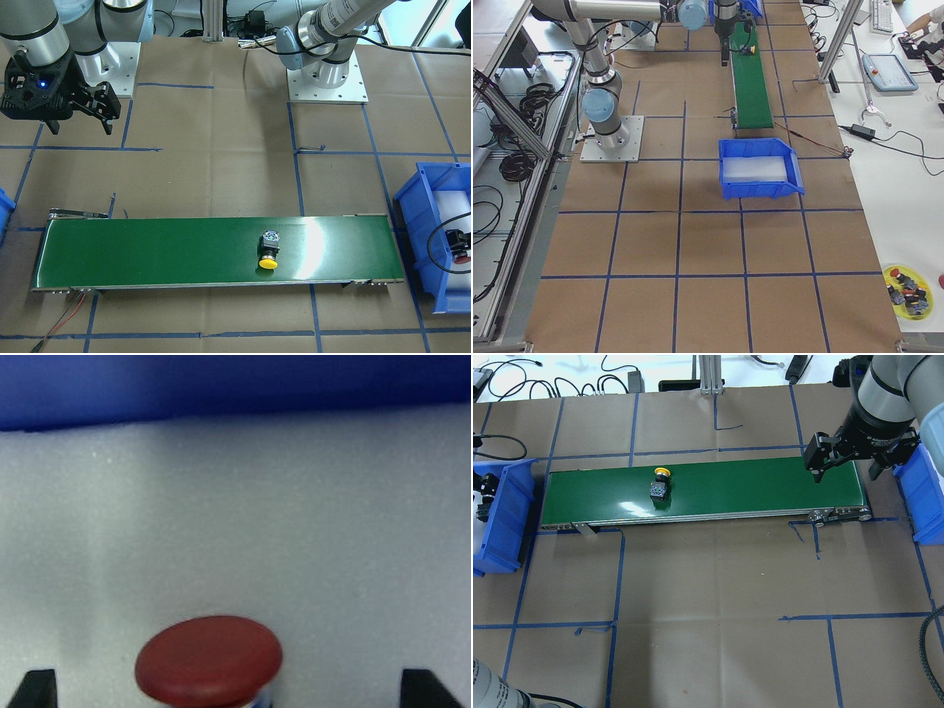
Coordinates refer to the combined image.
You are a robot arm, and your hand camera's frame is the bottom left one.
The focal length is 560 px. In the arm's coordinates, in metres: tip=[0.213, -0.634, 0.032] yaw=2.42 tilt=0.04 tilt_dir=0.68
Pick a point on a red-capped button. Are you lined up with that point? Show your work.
Red-capped button: pixel (210, 662)
Where the gripper would land: (233, 679)
Gap right in the image ~ -0.006 m
Gap up in the image ~ 0.004 m
Image right, in the arm's axes = (cos(yaw), sin(yaw)) = (cos(2.42), sin(2.42)) = (-0.751, 0.661)
Image up, in the arm's axes = (-sin(yaw), cos(yaw)) = (-0.661, -0.751)
Move = gap right * image right + gap up * image up = -0.006 * (-0.751, 0.661) + 0.004 * (-0.661, -0.751) = (0.002, -0.007) m
Target = tip + move = (0.213, -0.634) + (0.002, -0.007) = (0.215, -0.641) m
Length of the move = sqrt(0.002**2 + (-0.007)**2) = 0.007 m
Lined up (within 0.02 m)? 0.007 < 0.02, so yes
